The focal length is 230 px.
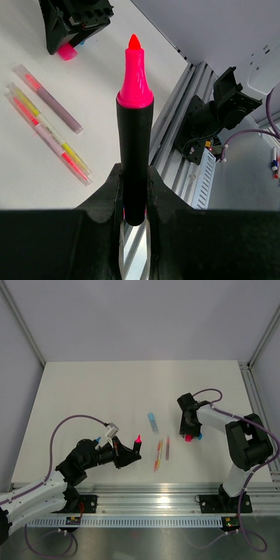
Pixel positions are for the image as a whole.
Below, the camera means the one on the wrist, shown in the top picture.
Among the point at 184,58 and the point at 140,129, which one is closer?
the point at 140,129

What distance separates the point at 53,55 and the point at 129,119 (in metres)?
0.318

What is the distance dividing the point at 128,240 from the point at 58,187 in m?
0.117

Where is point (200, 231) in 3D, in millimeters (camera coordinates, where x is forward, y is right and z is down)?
(42, 11, 17)

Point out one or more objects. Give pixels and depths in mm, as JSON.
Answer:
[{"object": "stubby black-barrelled marker", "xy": [135, 146], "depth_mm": 104}]

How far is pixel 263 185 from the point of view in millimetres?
613

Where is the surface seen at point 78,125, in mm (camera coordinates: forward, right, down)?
(323, -88, -20)

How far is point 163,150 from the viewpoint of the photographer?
0.424 meters

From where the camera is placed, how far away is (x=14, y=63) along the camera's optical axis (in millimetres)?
309

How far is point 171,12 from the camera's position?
0.671m

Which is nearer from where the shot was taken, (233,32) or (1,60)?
(1,60)

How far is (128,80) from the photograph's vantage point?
0.093m

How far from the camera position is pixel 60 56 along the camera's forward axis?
0.365m

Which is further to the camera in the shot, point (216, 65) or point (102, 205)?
point (216, 65)

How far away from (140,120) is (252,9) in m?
0.674

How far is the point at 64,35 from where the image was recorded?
0.985ft

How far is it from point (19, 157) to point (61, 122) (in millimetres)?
77

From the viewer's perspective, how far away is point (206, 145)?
524mm
